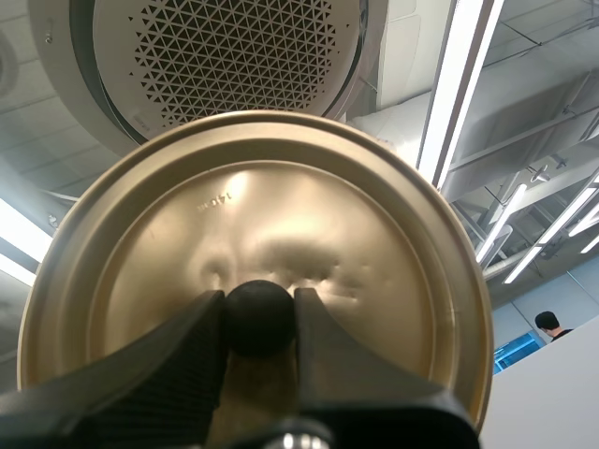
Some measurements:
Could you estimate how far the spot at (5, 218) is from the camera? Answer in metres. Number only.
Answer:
1.657
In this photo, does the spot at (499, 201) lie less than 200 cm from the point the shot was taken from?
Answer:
nope
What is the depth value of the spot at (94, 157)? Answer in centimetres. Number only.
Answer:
242.5
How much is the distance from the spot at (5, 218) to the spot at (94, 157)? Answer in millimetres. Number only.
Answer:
877
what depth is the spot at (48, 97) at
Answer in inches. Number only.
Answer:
79.6
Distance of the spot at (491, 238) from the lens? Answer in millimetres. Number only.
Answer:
3708
